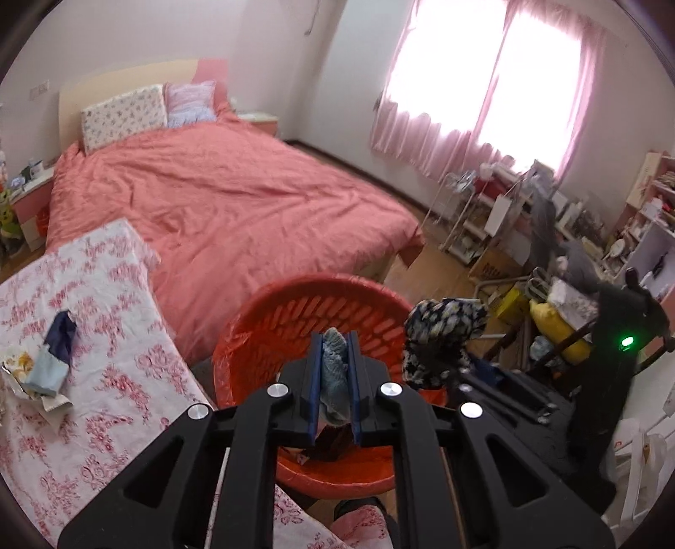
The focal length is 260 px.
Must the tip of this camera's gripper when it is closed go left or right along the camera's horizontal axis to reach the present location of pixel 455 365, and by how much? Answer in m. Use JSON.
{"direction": "right", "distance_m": 0.077}

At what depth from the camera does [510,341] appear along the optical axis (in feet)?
3.55

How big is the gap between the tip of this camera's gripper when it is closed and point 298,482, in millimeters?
147

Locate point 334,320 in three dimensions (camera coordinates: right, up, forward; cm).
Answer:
(-0.3, -6.9, 40.3)

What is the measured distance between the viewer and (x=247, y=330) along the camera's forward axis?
27.1cm

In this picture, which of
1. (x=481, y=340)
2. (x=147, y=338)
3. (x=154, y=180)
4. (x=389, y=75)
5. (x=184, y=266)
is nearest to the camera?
(x=147, y=338)

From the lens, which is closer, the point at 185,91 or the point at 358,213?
the point at 358,213

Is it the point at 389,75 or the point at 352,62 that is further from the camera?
the point at 352,62

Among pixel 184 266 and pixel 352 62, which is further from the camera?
pixel 352 62

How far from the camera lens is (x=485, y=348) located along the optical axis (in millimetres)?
1290

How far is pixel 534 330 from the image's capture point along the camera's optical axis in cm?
90.5

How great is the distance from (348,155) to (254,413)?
9.471ft

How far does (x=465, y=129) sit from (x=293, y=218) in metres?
1.82

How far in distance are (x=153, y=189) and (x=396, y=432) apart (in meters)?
1.17

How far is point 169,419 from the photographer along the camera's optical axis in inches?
6.51

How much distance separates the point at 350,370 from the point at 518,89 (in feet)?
7.90

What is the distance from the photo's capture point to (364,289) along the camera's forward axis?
0.36m

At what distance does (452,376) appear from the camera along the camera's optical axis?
13.9 centimetres

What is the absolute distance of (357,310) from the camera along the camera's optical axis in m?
0.38

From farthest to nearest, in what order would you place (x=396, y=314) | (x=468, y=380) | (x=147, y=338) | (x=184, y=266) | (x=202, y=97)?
1. (x=202, y=97)
2. (x=184, y=266)
3. (x=396, y=314)
4. (x=147, y=338)
5. (x=468, y=380)

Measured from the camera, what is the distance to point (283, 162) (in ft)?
4.14

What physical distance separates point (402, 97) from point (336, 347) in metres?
2.55

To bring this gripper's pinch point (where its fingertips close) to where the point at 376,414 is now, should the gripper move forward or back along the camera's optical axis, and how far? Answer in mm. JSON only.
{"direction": "back", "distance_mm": 60}

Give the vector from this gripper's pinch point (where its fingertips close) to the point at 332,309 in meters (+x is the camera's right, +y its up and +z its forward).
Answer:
(-0.005, -0.016, 0.257)

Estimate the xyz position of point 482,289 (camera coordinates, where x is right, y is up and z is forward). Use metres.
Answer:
(1.070, -0.098, 1.691)

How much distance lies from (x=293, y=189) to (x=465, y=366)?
3.376ft

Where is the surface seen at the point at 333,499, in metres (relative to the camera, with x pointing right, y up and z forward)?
(-0.002, -0.195, 0.165)
